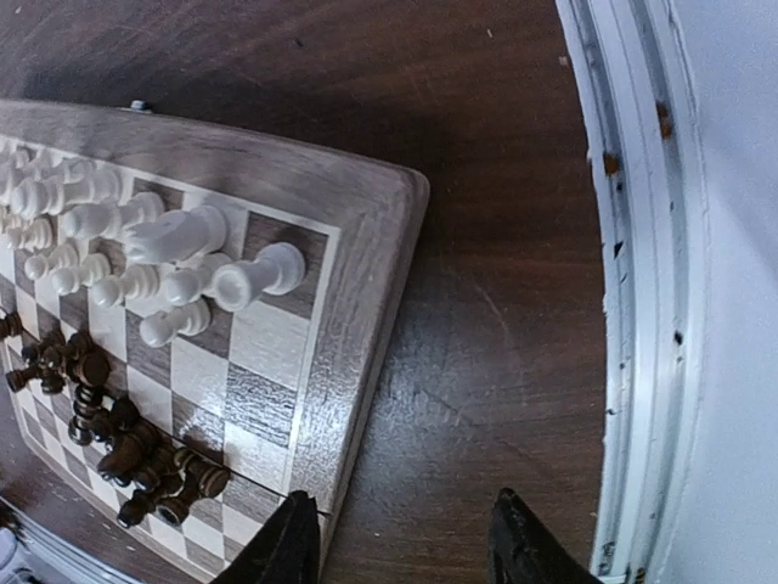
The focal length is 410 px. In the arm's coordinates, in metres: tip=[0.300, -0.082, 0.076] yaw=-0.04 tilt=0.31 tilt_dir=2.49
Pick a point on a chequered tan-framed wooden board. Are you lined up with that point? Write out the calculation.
Chequered tan-framed wooden board: at (265, 392)
Where the gripper would land: (446, 384)
Gap right in the picture ~ -0.065 m
Gap up in the picture ~ 0.002 m
Picture right, in the arm's axes = (cos(yaw), sin(yaw)) = (cos(-0.04), sin(-0.04)) = (0.999, -0.040)
Picture up, in the arm's axes = (-sin(yaw), cos(yaw)) = (0.040, 0.999)
Move = gap right * picture right + gap up * picture up = -0.065 * (0.999, -0.040) + 0.002 * (0.040, 0.999) = (-0.065, 0.005) m
New position = tip + move = (0.300, -0.082) + (-0.065, 0.005) = (0.235, -0.077) m
Distance to move = sqrt((-0.065)**2 + 0.005**2) = 0.065 m
Lined up (within 0.02 m)? 0.065 >= 0.02, so no
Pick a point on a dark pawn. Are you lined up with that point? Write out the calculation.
Dark pawn: at (144, 501)
Where the gripper would land: (446, 384)
Gap right in the picture ~ -0.132 m
Gap up in the picture ~ -0.058 m
Picture right, in the arm's axes = (cos(yaw), sin(yaw)) = (cos(-0.04), sin(-0.04)) = (0.999, -0.040)
Picture up, in the arm's axes = (-sin(yaw), cos(yaw)) = (0.040, 0.999)
Move = gap right * picture right + gap up * picture up = -0.132 * (0.999, -0.040) + (-0.058) * (0.040, 0.999) = (-0.134, -0.053) m
New position = tip + move = (0.300, -0.082) + (-0.134, -0.053) = (0.166, -0.135) m
Distance to move = sqrt((-0.134)**2 + (-0.053)**2) = 0.144 m
Lined up (within 0.02 m)? 0.144 >= 0.02, so no
